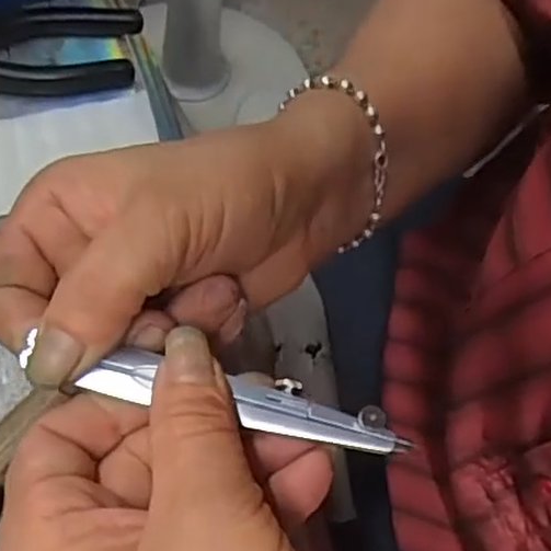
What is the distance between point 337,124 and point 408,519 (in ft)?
0.761

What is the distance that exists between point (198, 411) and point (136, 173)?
7.9 centimetres

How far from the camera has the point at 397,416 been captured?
423mm

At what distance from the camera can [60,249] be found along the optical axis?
0.214 m

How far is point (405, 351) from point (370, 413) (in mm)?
251

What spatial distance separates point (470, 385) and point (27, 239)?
7.11 inches

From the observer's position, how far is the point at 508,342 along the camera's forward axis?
275 millimetres

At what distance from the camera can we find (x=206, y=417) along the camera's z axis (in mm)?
172

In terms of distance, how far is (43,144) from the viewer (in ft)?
1.342

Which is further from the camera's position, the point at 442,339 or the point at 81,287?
the point at 442,339

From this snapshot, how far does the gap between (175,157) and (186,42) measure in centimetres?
95.6

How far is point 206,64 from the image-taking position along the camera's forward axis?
1169 millimetres

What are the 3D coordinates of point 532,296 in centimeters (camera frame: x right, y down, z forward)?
(8.5, 0.8, 26.4)

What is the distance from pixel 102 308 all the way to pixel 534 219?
0.156 m

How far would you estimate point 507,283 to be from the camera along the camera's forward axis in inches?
10.89

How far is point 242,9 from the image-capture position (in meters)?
1.301

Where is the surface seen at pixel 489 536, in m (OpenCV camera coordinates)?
(0.087, 0.109, 0.311)

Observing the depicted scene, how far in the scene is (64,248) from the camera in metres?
0.214

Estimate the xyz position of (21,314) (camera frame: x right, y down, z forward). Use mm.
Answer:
(-74, 11, 203)
